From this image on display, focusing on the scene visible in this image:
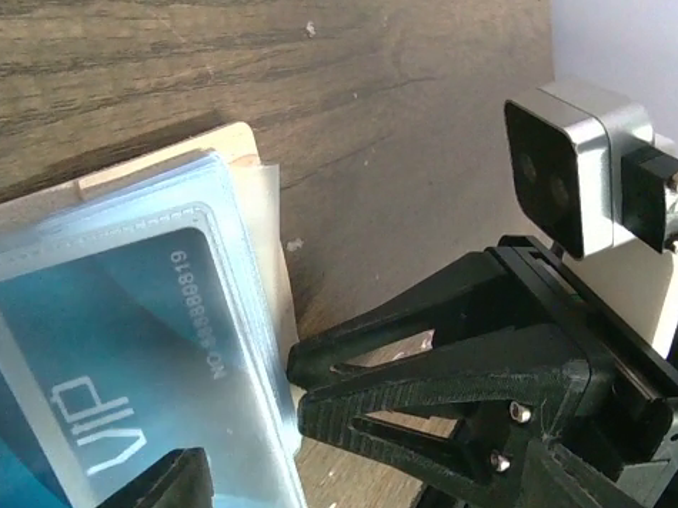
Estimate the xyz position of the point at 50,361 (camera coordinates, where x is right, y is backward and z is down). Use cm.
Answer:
(-5.0, -9.9, 1.9)

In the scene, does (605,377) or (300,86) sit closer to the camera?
(605,377)

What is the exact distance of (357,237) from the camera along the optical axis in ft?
0.763

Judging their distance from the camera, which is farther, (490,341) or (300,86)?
(300,86)

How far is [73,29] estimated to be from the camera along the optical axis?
12.7 centimetres

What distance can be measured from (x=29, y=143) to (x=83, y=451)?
0.063m

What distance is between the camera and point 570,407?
0.154m

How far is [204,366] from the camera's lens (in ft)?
0.355

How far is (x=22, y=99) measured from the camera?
0.118 metres

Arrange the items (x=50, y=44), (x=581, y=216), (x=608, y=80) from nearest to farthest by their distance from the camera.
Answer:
(x=50, y=44), (x=581, y=216), (x=608, y=80)

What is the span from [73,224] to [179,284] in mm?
24

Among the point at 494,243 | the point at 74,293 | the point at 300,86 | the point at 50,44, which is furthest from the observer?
the point at 494,243

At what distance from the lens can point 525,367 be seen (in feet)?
0.497

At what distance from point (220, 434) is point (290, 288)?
86 mm

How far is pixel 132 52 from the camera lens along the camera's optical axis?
0.140m

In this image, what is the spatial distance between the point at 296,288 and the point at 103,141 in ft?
0.275

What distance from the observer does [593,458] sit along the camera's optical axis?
0.519ft

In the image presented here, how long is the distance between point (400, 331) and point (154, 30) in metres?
0.113

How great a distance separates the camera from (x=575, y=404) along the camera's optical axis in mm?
155

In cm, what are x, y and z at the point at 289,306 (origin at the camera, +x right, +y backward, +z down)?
(-1.6, -18.5, 1.7)

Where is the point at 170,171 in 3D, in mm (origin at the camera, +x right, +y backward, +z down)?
(-40, -136, -19)

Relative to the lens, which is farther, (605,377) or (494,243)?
(494,243)
